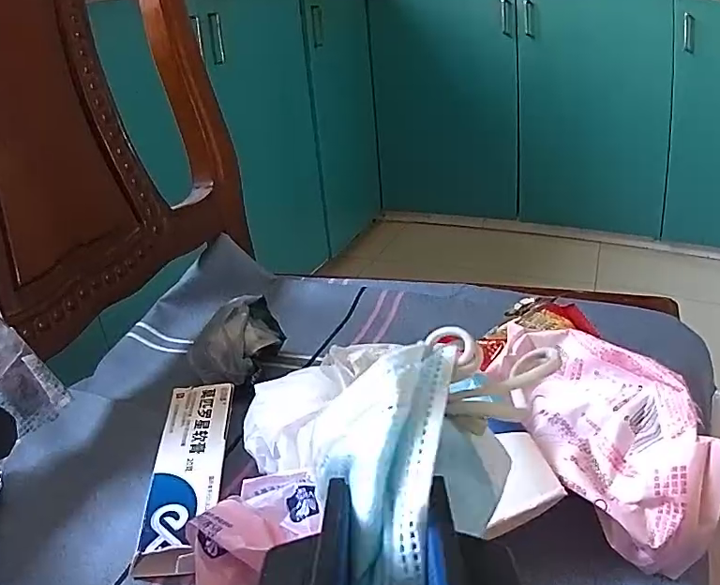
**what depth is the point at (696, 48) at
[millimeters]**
1198 mm.

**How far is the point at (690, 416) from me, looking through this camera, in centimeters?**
18.8 cm.

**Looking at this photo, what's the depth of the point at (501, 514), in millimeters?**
204 mm.

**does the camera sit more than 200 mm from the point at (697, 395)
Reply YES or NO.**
YES.

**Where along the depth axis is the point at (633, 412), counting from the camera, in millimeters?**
215 mm.

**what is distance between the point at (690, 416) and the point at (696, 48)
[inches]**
55.9 in.

